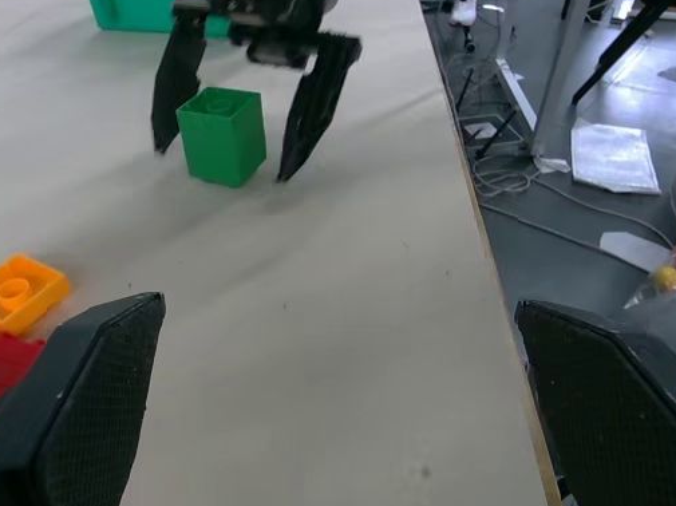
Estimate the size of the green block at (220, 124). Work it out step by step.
Actual span ≈ 5.4 cm
Edges: (217, 89), (227, 185)
Apparent span = √((227 - 217)² + (185 - 89)²) = 97 px
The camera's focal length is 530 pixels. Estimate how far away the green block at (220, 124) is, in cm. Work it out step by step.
Depth = focal length × actual span / apparent span = 530 × 5.4 / 97 = 29.5 cm
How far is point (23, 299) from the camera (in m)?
0.219
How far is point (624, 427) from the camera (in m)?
0.071
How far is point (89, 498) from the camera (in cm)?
6.8
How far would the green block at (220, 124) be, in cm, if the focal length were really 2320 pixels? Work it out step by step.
Depth = focal length × actual span / apparent span = 2320 × 5.4 / 97 = 129.2 cm
